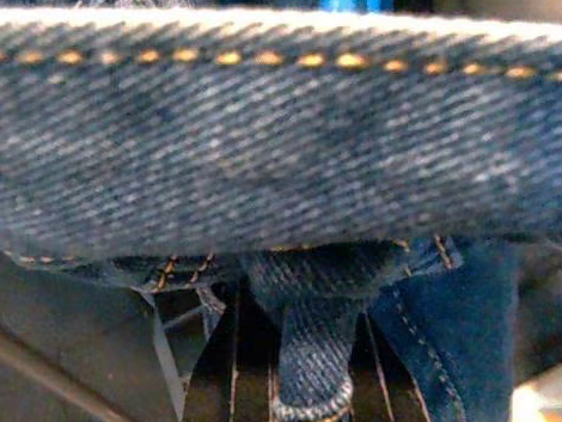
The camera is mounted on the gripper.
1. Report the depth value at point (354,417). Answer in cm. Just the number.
6.5
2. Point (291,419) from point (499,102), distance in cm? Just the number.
4.6
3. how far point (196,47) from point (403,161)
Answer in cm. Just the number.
2.7
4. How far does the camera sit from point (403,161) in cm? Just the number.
5.7
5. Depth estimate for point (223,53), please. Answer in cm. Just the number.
5.2
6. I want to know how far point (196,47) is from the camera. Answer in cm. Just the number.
5.2
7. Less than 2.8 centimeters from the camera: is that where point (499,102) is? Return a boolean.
false
